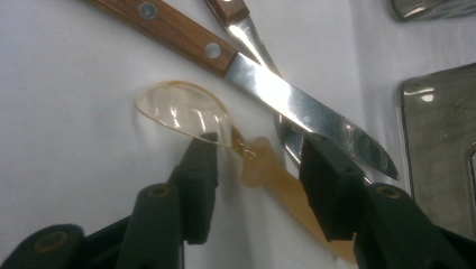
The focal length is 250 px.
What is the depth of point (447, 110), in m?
0.113
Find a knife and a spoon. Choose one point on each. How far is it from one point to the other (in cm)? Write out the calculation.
Knife: at (150, 16), depth ≈ 9.1 cm
Spoon: at (177, 103), depth ≈ 10.3 cm
Gap across the image ≈ 3.2 cm
Depth gap = 10.3 - 9.1 = 1.2 cm
Distance = sqrt(gap across the image^2 + depth gap^2) = sqrt(3.2^2 + 1.2^2) = 3.4 cm
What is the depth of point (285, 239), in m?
0.118
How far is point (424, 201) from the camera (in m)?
0.130
